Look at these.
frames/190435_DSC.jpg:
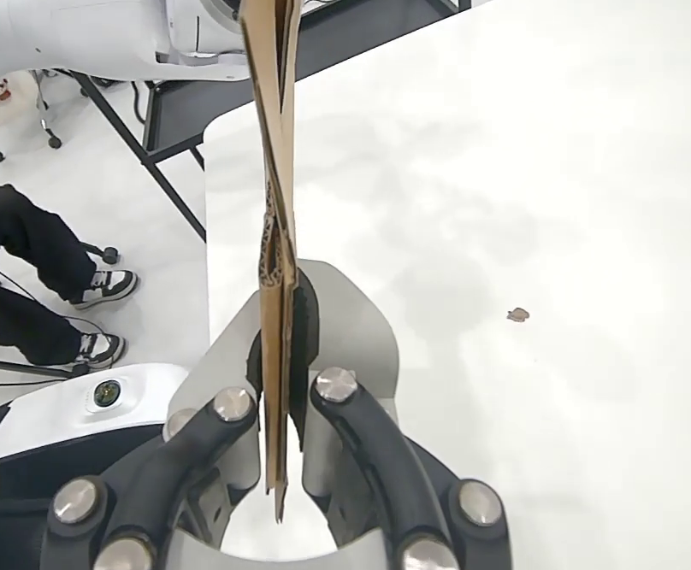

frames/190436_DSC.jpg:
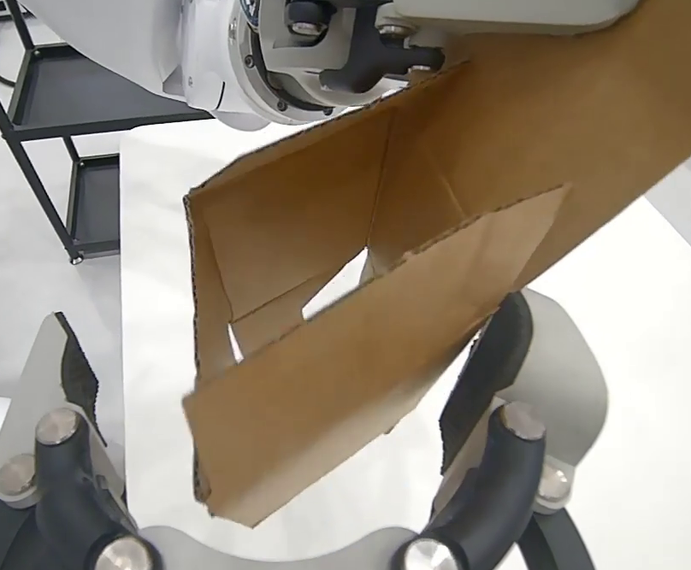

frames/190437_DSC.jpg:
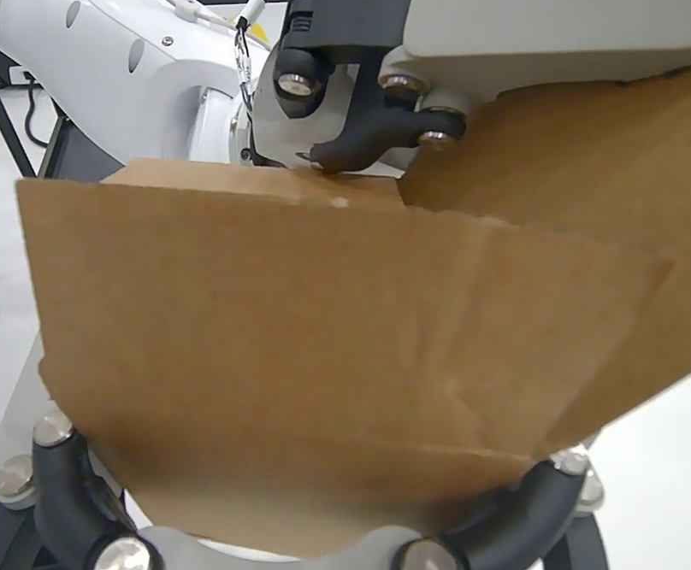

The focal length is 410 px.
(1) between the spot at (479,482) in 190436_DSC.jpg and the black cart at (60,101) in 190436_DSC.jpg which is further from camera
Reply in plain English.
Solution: It's the black cart at (60,101) in 190436_DSC.jpg.
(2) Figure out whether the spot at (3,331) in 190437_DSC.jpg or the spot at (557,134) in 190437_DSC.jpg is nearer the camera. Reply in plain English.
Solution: That would be the spot at (557,134) in 190437_DSC.jpg.
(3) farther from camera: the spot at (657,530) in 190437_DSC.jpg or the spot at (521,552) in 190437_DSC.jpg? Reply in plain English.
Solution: the spot at (657,530) in 190437_DSC.jpg
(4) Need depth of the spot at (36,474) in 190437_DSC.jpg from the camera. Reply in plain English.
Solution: I'd say 0.070 meters.
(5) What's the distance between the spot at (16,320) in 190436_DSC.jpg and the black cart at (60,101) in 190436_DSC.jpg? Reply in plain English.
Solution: roughly 0.459 meters
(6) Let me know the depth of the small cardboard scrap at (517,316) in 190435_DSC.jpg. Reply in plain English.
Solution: Estimated at 0.313 meters.
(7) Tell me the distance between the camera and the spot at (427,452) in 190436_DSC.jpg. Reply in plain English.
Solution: Around 0.311 meters.
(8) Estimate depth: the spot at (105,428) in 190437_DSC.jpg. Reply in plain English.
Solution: Close to 0.078 meters.
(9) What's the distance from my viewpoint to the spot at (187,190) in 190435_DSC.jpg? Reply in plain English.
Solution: 1.243 meters.
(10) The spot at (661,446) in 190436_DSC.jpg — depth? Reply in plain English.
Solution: Somewhere near 0.349 meters.
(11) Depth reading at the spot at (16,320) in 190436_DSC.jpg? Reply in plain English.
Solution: Its depth is about 0.786 meters.
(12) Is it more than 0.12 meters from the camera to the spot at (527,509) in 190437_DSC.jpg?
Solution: No.
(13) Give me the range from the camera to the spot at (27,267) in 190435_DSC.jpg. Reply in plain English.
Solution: Close to 1.220 meters.
